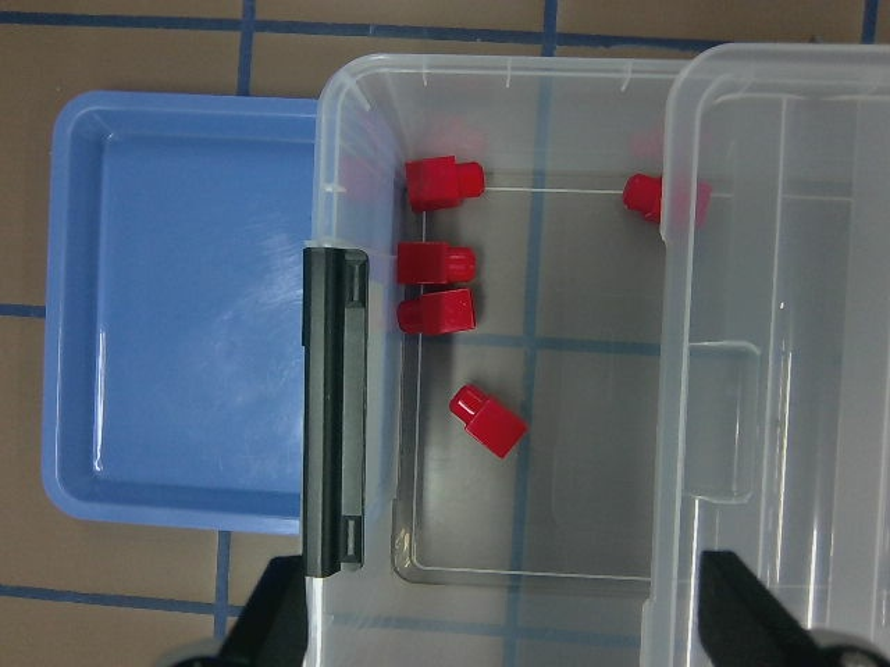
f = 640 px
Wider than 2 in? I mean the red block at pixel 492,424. no
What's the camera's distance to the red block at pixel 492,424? About 47.5 cm from the camera.
